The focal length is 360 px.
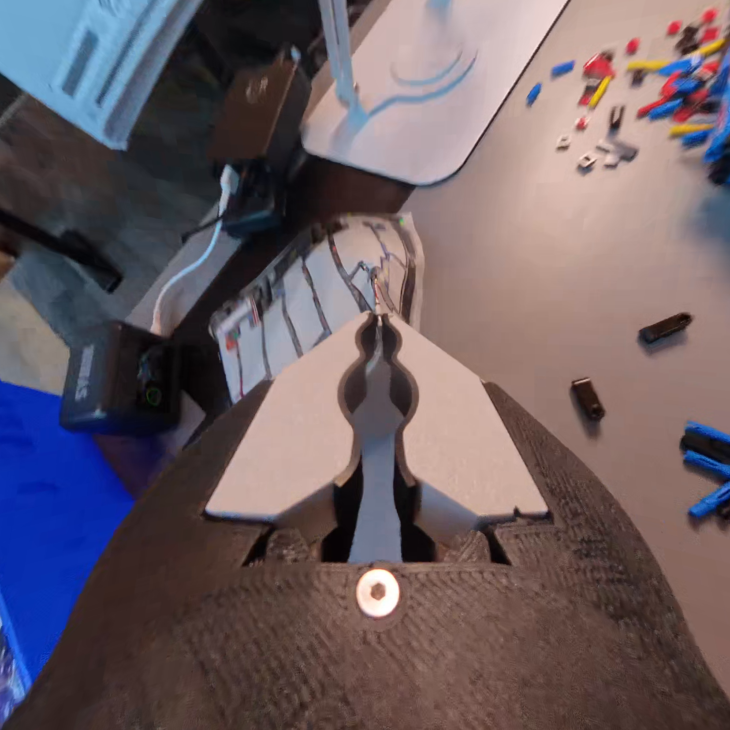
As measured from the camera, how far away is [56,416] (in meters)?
0.307

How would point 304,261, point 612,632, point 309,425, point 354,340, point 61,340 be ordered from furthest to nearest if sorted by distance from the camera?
point 61,340 > point 304,261 > point 354,340 > point 309,425 > point 612,632

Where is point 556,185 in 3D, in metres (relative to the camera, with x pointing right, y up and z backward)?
(0.130, 0.121, -0.228)

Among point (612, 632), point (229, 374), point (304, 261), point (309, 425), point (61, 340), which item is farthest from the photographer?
point (61, 340)

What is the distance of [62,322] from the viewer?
1.556 m

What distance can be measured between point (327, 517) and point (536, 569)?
0.038 meters

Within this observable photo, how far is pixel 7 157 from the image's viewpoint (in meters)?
2.262

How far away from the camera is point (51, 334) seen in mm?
1557

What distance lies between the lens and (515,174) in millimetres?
241

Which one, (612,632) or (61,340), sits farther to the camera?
(61,340)

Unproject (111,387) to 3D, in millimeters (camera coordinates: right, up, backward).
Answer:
(-166, -14, -243)

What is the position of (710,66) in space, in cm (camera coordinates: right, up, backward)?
(22.0, 19.0, -20.8)

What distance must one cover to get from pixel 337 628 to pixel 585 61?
36.5cm

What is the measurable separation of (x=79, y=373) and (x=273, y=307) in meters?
0.150

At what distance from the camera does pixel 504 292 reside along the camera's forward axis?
223mm

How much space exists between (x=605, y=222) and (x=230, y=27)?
6.866 feet

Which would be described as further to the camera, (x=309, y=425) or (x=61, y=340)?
(x=61, y=340)

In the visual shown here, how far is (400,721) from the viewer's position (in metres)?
0.041

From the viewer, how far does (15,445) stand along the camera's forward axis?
248 millimetres

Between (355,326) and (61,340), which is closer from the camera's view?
(355,326)

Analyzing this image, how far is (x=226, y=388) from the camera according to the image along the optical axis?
10.98 inches

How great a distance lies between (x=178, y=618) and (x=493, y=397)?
75 millimetres

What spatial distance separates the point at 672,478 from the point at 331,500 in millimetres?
187
